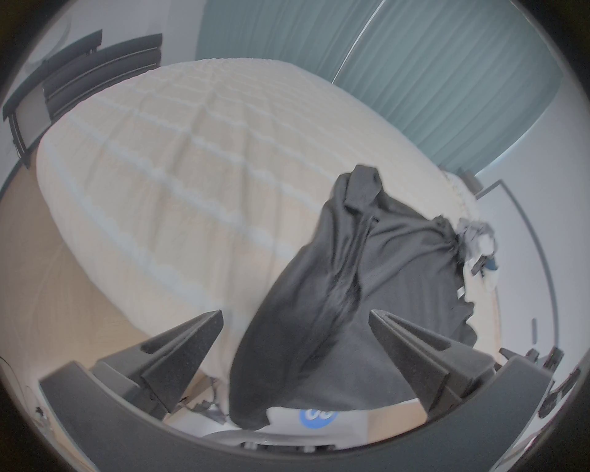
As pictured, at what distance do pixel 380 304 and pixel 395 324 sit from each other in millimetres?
124

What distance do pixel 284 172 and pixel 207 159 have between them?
10.1 cm

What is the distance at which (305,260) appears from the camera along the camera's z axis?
6.04 inches

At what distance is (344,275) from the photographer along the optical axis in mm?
164

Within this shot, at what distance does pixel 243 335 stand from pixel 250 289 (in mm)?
40

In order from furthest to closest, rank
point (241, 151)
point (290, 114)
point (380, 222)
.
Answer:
1. point (290, 114)
2. point (380, 222)
3. point (241, 151)

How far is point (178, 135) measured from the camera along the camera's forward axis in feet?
0.538

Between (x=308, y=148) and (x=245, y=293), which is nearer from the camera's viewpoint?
(x=245, y=293)

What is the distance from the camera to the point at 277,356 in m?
0.112

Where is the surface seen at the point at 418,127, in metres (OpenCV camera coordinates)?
(1.135, -0.995, 1.054)

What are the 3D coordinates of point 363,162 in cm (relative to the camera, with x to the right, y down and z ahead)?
(15.6, -16.7, 32.4)

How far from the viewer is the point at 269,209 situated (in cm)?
17.3

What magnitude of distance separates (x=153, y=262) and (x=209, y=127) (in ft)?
0.674

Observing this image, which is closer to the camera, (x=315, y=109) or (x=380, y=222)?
(x=380, y=222)

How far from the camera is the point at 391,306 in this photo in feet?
0.580

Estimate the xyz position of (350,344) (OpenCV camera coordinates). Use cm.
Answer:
(5.8, 11.2, 13.9)

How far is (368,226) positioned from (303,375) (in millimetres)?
191

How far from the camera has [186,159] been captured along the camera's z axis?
0.156 m

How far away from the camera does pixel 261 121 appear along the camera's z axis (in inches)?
9.66

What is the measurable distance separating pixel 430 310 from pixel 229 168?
1.241 feet

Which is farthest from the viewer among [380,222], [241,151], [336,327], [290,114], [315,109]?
[315,109]

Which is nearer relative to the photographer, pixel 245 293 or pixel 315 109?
pixel 245 293

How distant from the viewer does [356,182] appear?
212 mm
